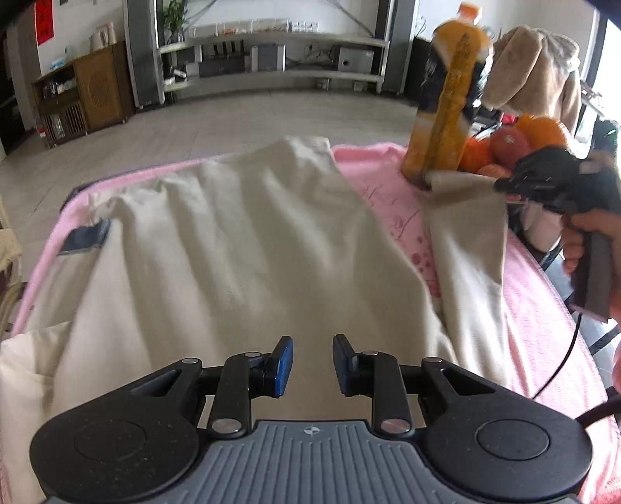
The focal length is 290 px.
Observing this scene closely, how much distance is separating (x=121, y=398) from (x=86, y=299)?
0.836 ft

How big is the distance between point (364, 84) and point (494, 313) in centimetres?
227.1

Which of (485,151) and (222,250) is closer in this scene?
(222,250)

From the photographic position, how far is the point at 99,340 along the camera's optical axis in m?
0.210

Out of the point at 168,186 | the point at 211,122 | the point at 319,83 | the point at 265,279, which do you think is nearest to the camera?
the point at 265,279

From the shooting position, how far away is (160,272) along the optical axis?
266 mm

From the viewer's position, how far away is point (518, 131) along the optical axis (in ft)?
1.144

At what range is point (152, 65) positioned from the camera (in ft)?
4.509

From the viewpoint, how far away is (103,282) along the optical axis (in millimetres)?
251

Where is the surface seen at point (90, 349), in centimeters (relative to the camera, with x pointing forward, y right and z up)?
(20.3, -20.9, -7.1)

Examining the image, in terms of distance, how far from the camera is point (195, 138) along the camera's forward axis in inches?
50.90

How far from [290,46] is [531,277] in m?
2.205

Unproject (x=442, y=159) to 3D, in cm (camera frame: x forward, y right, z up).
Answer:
(35.7, 18.1, 16.2)

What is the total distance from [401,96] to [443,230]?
2.205 m

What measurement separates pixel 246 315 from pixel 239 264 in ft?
0.194

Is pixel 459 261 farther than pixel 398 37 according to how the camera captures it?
No

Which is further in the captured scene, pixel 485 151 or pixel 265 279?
pixel 485 151

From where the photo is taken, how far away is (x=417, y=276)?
0.279 metres

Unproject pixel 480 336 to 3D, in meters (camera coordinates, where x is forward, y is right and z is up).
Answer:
(0.246, 0.163, -0.062)

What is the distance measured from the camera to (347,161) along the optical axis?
42.6 cm

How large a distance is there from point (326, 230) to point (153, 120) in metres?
1.859

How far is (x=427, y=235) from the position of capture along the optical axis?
0.334 m

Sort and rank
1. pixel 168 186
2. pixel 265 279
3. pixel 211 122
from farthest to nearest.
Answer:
pixel 211 122
pixel 168 186
pixel 265 279
